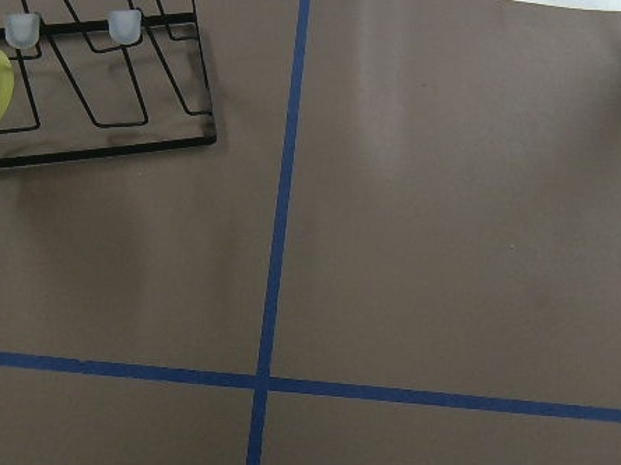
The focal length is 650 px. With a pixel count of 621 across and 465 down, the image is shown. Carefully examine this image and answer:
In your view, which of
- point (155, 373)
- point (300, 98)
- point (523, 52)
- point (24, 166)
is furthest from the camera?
point (523, 52)

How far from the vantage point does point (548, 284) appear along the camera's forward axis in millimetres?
542

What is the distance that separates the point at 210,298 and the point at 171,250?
5.1cm

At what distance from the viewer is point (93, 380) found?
19.23 inches

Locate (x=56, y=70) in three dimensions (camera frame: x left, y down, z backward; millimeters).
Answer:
(225, -144, -575)

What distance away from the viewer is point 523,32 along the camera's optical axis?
63.2 centimetres

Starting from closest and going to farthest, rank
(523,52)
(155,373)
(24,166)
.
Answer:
(155,373) → (24,166) → (523,52)

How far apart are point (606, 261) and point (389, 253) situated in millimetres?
189

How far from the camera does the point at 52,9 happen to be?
59.9 centimetres

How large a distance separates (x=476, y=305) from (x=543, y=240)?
8.7cm

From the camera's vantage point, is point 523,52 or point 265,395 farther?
point 523,52

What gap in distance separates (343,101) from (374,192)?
0.093 m

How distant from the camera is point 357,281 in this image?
530mm

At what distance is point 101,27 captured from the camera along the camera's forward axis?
589 mm

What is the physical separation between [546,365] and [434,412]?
10.1 centimetres

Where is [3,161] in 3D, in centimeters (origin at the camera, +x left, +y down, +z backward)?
(25.0, -5.8, -53.4)

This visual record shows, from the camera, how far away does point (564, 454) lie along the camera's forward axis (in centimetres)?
49.6

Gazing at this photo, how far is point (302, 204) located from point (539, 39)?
29.8cm

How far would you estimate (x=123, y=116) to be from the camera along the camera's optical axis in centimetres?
56.4

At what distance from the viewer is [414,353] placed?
514mm

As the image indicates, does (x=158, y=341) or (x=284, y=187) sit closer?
(x=158, y=341)

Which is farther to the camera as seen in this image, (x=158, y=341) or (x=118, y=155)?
(x=118, y=155)

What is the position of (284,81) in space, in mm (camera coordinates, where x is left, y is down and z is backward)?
(24, -139, -590)
